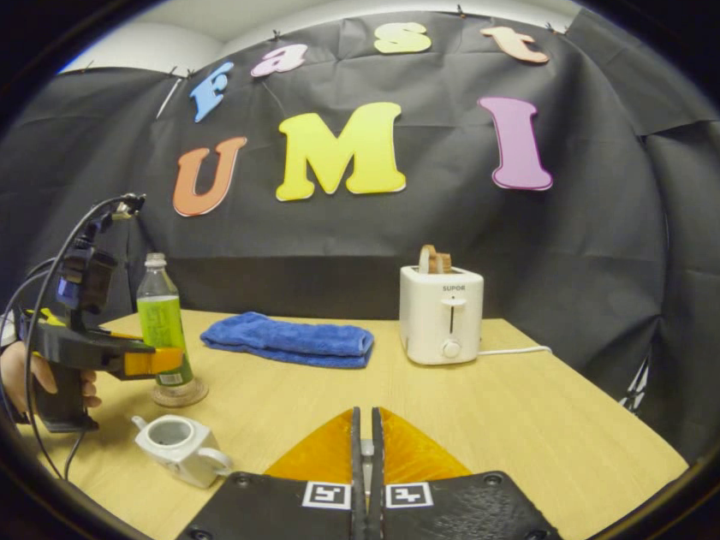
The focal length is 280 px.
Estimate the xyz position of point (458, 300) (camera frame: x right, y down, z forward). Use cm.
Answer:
(15.0, 5.2, 39.4)

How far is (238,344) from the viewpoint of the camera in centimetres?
48.8

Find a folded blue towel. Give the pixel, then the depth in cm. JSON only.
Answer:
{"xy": [288, 340], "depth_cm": 46.5}

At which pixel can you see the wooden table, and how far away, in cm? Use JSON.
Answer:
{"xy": [520, 436], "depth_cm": 20.2}

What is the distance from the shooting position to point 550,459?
0.149m

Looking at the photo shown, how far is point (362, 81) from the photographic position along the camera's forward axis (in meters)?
0.645

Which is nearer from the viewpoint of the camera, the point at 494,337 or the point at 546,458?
the point at 546,458

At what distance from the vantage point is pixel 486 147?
0.545 meters

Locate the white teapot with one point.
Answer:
(178, 440)

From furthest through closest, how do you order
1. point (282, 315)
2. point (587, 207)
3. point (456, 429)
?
point (282, 315) → point (587, 207) → point (456, 429)

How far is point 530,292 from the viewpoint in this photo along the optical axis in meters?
0.560

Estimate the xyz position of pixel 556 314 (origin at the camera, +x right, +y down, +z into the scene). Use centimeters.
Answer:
(47.4, 11.3, 52.6)

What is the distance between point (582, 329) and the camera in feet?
1.613

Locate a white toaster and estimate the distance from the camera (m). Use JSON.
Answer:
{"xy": [441, 316], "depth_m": 0.405}

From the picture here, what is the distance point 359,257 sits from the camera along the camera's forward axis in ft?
2.183

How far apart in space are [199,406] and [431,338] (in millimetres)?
367

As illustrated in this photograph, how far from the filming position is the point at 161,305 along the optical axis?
0.268 metres

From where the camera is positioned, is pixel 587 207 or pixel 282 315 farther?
pixel 282 315

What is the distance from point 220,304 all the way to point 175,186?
546mm

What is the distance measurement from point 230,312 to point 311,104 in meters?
0.764

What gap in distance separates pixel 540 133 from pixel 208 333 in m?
0.929
